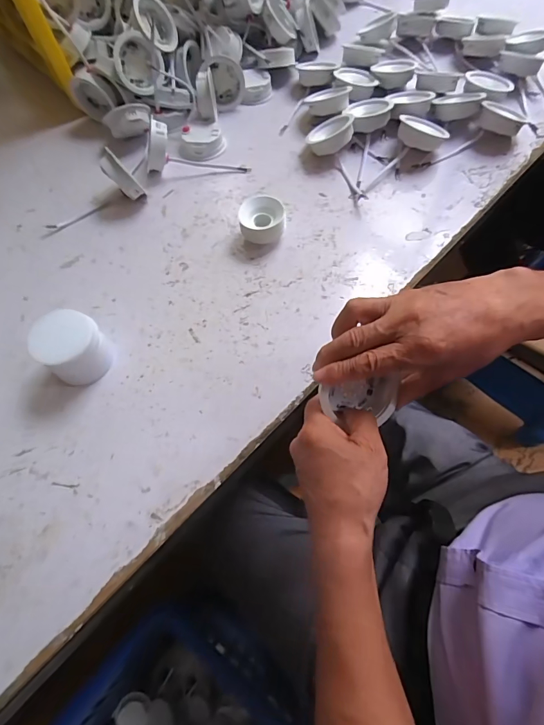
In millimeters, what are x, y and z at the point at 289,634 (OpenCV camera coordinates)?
(20, 314, 439)

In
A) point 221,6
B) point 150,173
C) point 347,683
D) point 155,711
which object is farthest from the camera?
point 155,711

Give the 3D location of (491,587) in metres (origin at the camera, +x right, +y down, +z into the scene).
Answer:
(0.148, 0.151, 0.256)

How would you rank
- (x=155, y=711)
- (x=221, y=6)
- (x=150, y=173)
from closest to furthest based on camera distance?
(x=150, y=173)
(x=221, y=6)
(x=155, y=711)

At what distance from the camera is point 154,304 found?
45.9 cm

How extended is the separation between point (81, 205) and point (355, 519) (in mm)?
550

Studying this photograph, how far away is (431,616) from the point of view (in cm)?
31.7

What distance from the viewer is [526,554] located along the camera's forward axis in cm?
26.1

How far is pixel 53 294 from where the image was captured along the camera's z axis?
477mm

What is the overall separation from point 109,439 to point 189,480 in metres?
0.10

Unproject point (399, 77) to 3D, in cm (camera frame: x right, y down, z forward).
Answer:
(20.5, -45.7, 60.9)

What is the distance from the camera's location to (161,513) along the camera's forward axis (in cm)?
35.2

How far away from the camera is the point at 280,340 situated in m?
0.43

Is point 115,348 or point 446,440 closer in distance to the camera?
point 115,348

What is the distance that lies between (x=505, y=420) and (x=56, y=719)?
118.8cm

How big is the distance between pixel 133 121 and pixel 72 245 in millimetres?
212

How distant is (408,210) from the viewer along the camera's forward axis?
515mm

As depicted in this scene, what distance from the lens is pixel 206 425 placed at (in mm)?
387

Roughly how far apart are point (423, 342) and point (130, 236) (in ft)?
1.38

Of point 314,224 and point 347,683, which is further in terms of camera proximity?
point 314,224

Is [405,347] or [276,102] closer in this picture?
[405,347]

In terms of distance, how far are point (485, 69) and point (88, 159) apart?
661 millimetres

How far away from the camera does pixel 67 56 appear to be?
0.60m
